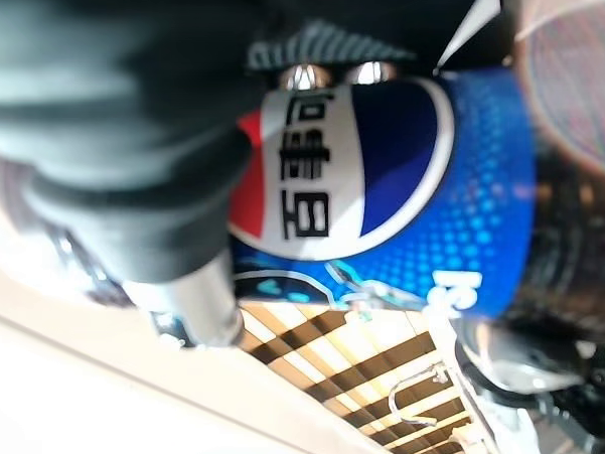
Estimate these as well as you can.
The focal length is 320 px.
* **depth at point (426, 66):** 9.0 cm
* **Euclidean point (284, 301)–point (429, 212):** 4.3 cm
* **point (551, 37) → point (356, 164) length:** 4.8 cm
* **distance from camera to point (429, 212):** 7.5 cm
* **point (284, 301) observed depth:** 8.7 cm
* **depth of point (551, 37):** 7.3 cm
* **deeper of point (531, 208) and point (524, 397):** Point (524, 397)
